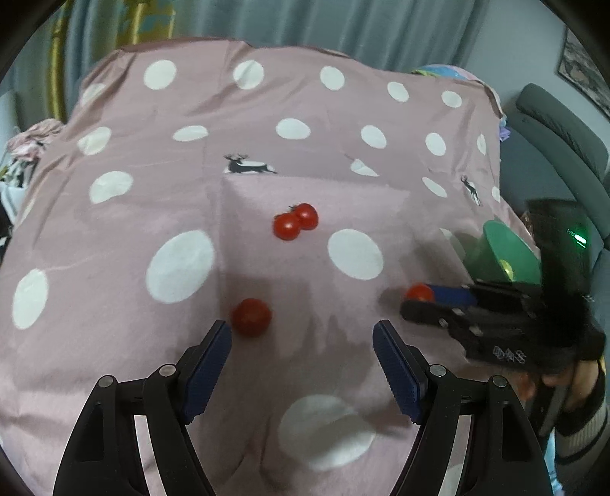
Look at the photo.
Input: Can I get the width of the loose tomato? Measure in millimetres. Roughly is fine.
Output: 31 millimeters
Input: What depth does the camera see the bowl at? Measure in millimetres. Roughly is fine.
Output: 294 millimeters
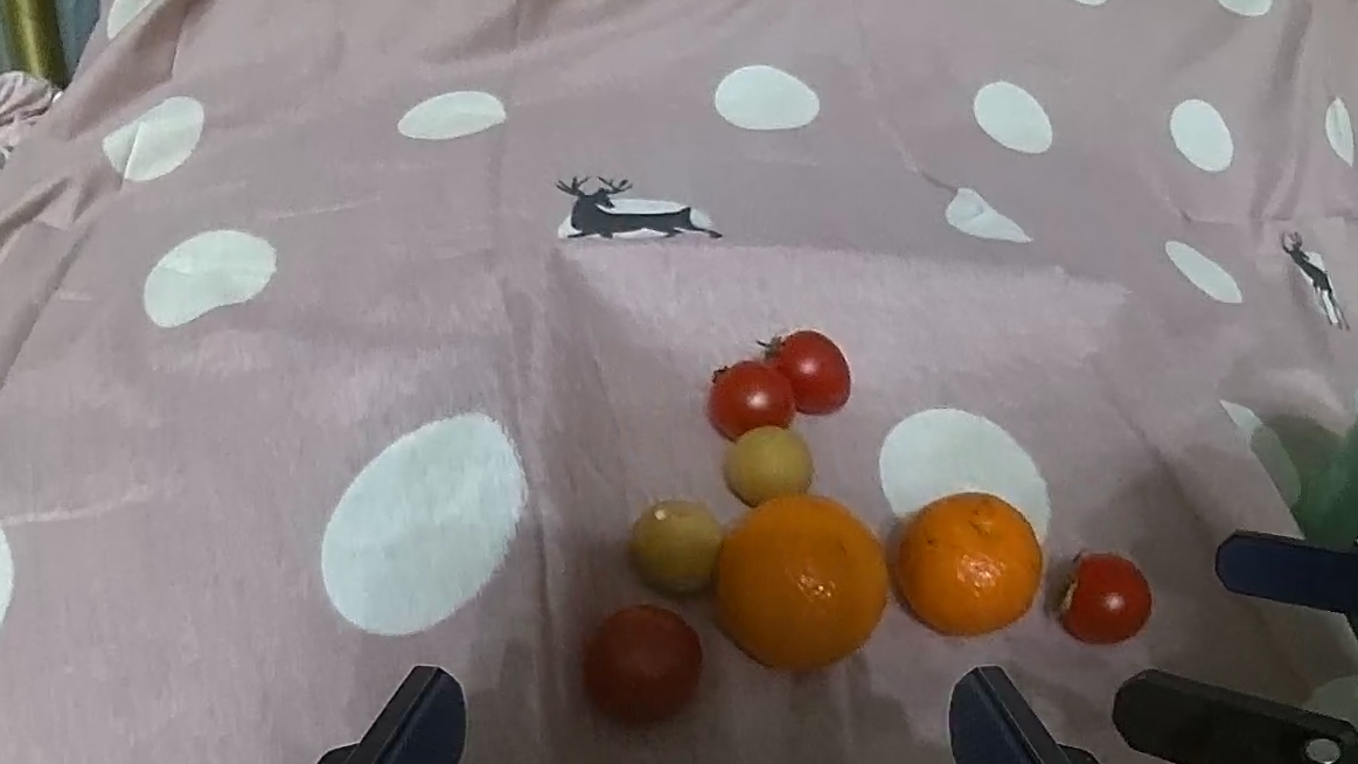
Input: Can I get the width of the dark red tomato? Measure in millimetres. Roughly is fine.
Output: 30 millimeters
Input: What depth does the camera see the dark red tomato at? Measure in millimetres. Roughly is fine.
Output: 167 millimeters
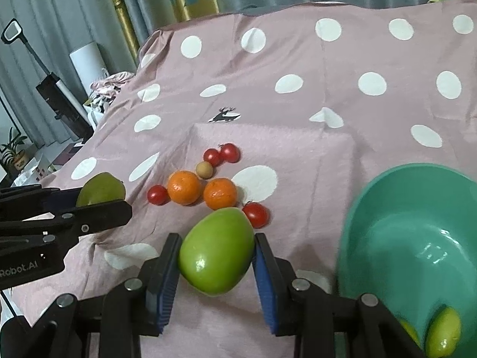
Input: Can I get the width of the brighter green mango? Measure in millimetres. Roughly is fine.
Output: 39 millimeters
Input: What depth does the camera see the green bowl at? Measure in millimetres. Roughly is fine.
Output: 175 millimeters
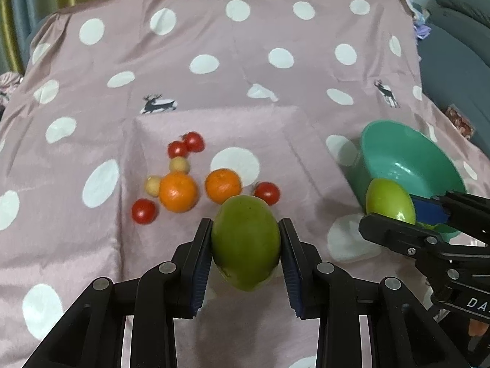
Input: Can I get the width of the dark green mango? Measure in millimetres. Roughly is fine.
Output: 31 millimeters
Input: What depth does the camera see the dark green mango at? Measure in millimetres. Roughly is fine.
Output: 91 millimeters
